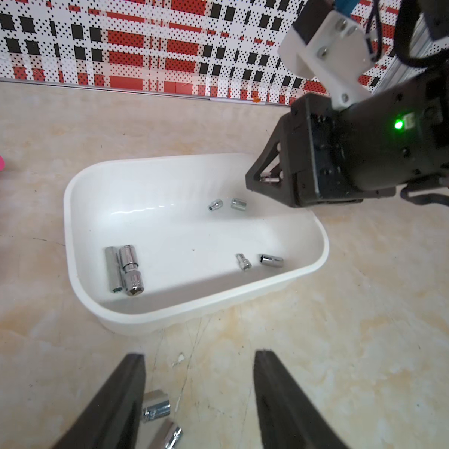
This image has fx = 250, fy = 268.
Are the robot's fingers to the right of the white storage box at x=138, y=201? -> Yes
To bring the white storage box at x=138, y=201 to the small socket at x=245, y=264, is the motion to the right or to the left in the image? -> Right
Looking at this image, if the gripper moves 42cm forward, will the fingertips stop short of the white storage box at x=138, y=201? -> No
